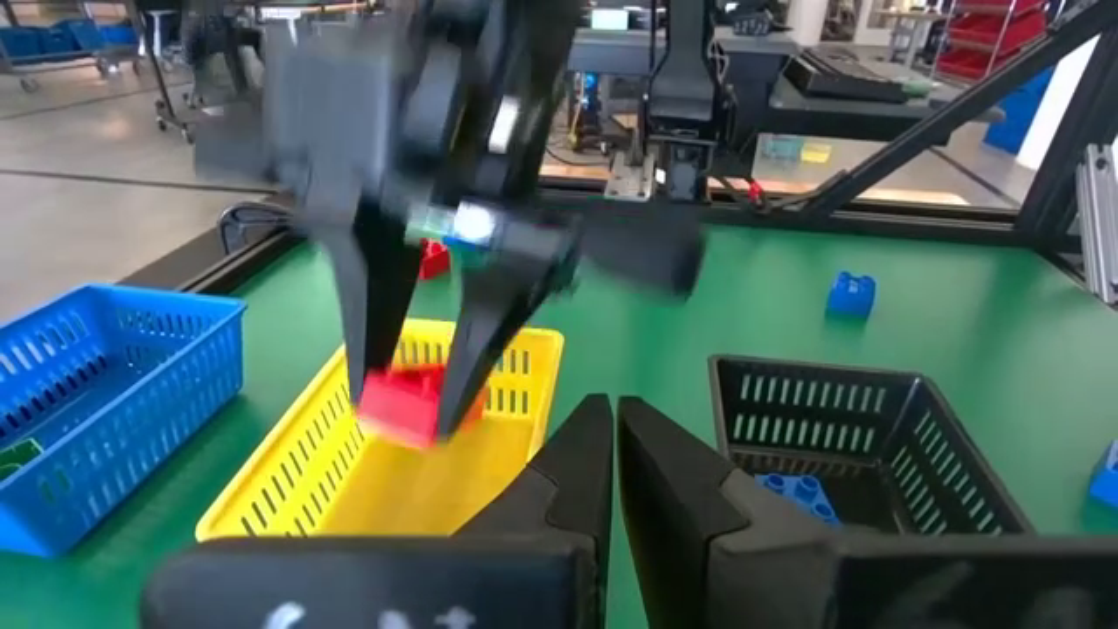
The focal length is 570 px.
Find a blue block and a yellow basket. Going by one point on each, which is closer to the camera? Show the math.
Blue block: at (851, 289), depth ≈ 44.8 cm
Yellow basket: at (327, 481), depth ≈ 27.3 cm
Depths: 27.3 < 44.8
Answer: yellow basket
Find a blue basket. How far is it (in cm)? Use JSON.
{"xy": [123, 369], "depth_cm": 36.3}
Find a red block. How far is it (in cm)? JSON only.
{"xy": [397, 409], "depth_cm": 21.6}
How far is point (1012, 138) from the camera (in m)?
3.538
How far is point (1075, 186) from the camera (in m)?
0.537
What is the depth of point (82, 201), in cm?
282.3
